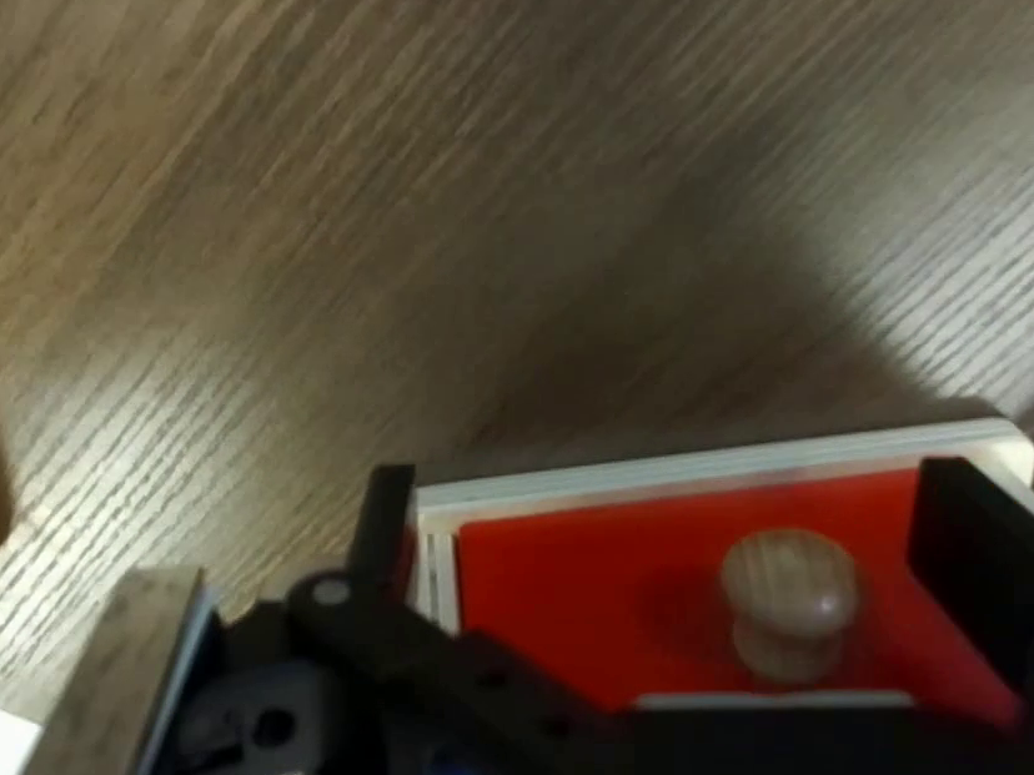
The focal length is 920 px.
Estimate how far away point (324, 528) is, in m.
0.214
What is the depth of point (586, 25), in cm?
15.8
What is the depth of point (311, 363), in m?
0.191
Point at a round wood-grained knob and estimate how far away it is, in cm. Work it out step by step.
Location: (791, 587)
Edges: (727, 607), (858, 607)
Size in pixels = 858 - 727 = 131 px
Real size ≈ 2.2 cm
Depth = focal length * real size / size in pixels = 920 * 2.2 / 131 = 15.5 cm
